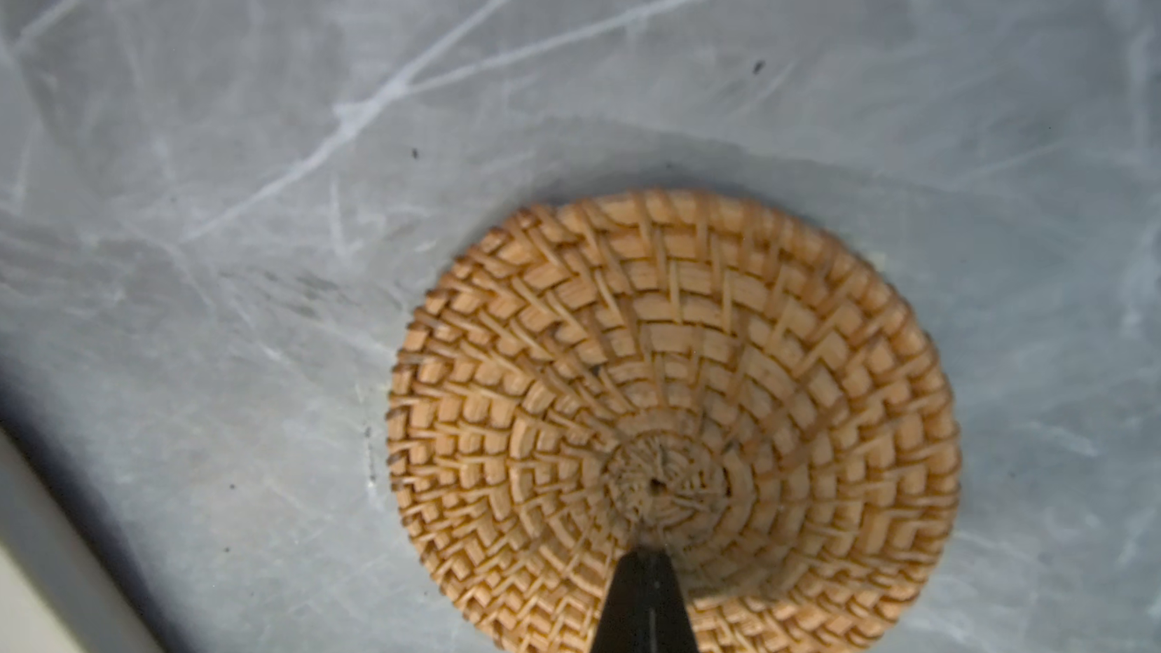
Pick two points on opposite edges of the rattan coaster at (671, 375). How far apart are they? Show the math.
Actual size ≈ 10.5 cm
Edges: (389, 403), (958, 481)
Size in pixels = √((958 - 389)² + (481 - 403)²) = 574 px
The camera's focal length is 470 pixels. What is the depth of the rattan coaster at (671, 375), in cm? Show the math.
Distance = focal length × actual size / size in pixels = 470 × 10.5 / 574 = 8.6 cm
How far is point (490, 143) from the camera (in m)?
0.080
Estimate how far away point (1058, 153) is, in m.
0.072
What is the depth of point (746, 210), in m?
0.077
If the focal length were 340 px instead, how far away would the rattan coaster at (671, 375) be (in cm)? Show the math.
Distance = focal length × actual size / size in pixels = 340 × 10.5 / 574 = 6.2 cm
